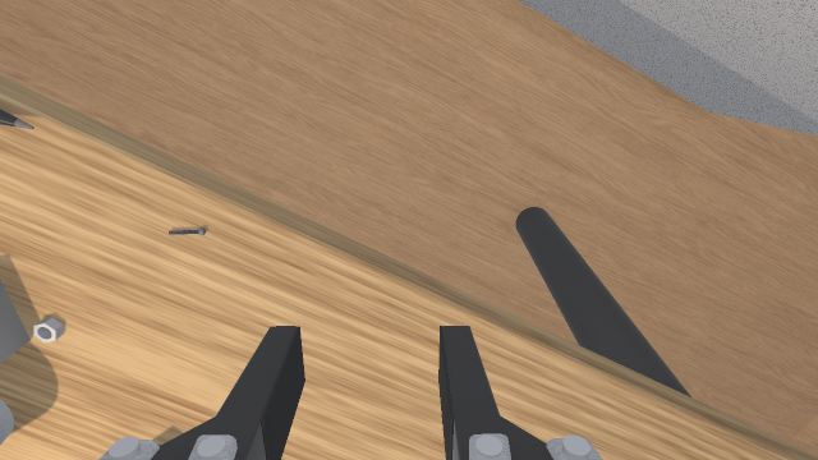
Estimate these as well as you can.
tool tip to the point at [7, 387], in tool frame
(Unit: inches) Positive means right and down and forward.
-12.7, +7.2, +8.2

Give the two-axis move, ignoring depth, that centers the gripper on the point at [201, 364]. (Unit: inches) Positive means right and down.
-6.1, +6.2

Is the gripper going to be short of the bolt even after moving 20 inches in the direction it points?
no

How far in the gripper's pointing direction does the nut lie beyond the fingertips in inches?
8.0

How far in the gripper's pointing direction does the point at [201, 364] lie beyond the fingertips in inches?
8.1

